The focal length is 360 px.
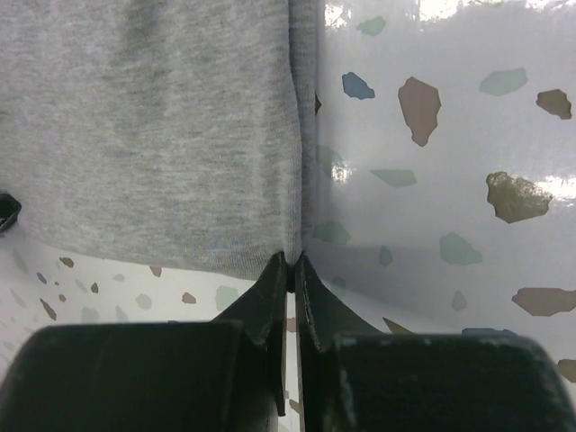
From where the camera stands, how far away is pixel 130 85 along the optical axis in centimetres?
14.1

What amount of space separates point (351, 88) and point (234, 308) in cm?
7.9

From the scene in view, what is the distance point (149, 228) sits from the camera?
0.552 ft

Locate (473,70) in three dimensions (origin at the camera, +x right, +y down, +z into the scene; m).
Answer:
(0.052, -0.044, 0.101)

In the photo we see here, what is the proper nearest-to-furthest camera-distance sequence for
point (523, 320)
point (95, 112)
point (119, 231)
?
point (523, 320) < point (95, 112) < point (119, 231)

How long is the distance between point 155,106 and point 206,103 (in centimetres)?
2.5

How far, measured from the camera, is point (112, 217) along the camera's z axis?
175 mm

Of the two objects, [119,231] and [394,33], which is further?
[119,231]

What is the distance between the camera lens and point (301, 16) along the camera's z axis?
0.111 m

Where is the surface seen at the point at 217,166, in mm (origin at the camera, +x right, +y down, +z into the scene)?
(-31, -22, 142)

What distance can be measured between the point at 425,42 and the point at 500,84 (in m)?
0.025

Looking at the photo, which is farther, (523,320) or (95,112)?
(95,112)

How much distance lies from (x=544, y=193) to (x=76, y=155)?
0.636ft

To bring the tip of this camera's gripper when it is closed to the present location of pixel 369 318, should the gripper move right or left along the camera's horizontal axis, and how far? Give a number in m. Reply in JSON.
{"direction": "right", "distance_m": 0.033}

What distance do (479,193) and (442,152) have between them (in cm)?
1.8

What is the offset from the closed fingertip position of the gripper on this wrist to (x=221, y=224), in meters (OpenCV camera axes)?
(-0.030, -0.017, 0.003)

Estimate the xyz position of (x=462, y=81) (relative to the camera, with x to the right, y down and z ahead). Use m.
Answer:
(0.049, -0.041, 0.103)

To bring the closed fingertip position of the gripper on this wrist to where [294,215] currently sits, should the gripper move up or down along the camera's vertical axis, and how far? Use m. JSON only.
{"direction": "up", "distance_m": 0.020}

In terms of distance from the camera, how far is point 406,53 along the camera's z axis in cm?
10.6

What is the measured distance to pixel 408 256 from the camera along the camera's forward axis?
13.2 centimetres

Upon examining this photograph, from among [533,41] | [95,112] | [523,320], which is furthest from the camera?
[95,112]

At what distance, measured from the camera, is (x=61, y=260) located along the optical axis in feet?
0.754

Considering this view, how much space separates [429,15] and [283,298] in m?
0.090

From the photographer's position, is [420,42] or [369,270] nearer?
[420,42]

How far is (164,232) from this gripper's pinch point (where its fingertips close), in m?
0.064

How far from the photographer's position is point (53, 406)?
2.9cm

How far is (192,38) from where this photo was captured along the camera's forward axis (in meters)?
0.125
